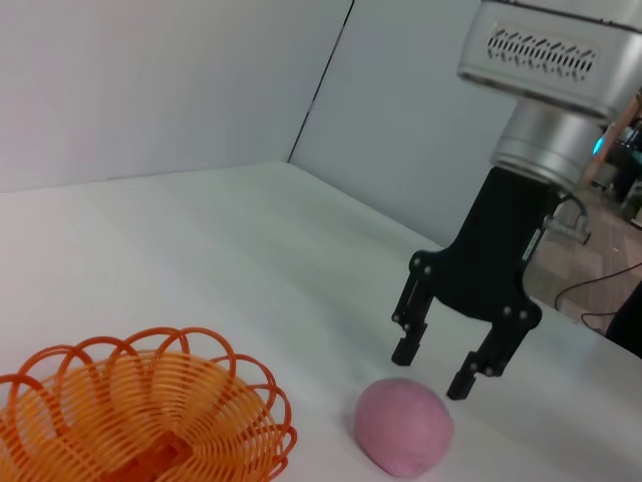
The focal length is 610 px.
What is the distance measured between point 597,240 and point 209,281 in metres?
3.952

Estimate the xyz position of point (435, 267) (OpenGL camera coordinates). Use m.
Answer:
(0.079, -0.016, -0.399)

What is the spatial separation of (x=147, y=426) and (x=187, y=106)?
398mm

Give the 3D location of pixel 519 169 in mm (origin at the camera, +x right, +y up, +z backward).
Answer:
(120, 44, -361)

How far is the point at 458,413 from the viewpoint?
48.1 cm

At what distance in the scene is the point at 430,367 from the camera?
1.735 feet

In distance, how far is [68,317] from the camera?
0.397 meters

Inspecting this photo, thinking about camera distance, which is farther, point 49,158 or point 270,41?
point 270,41

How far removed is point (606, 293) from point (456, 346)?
9.140 feet

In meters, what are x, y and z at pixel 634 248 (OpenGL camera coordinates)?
(2.161, -0.032, -4.171)

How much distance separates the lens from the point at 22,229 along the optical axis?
470 mm

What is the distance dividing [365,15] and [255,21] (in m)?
0.218

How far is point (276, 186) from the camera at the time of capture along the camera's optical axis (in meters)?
0.800

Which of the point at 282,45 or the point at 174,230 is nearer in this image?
the point at 174,230

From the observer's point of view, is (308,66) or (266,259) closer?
(266,259)

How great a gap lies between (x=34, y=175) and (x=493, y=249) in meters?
0.383

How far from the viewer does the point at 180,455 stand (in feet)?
1.077

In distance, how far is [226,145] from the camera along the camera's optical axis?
751mm

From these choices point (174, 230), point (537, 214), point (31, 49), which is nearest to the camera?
point (537, 214)

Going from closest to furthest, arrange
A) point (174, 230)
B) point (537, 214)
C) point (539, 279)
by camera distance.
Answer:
1. point (537, 214)
2. point (174, 230)
3. point (539, 279)

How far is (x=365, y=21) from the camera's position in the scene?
32.58 inches

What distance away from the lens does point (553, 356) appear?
0.654m

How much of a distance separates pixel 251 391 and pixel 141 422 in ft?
0.215
